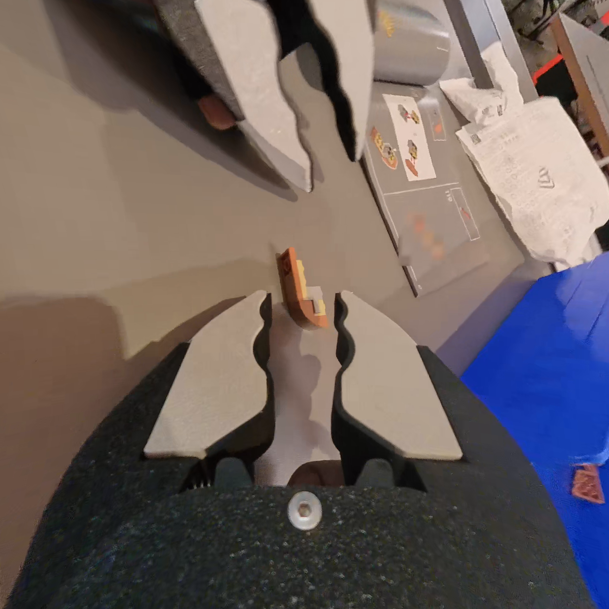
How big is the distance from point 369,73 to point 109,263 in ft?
0.529

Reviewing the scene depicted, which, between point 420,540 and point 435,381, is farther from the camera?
point 435,381

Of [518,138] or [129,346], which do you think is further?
[518,138]

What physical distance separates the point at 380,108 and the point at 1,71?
23.7 centimetres

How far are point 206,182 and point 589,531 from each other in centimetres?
42.1

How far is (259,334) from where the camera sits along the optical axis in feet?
0.319

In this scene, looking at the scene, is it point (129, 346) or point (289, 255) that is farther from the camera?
point (289, 255)

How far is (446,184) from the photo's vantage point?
0.920 feet

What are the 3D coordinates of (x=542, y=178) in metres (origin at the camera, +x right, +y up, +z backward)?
(0.274, 0.144, -0.334)

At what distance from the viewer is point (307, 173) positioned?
0.547 feet

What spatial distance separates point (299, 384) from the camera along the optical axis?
165 mm

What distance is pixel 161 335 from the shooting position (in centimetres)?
13.8

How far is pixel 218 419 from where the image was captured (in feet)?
0.223

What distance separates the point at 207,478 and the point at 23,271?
123 millimetres

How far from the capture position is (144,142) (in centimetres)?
15.6

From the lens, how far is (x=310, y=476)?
0.483 feet

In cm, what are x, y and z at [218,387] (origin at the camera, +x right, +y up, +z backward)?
(-2.4, -2.3, -7.7)

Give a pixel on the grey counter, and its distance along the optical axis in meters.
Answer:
[112, 214], 0.141 meters
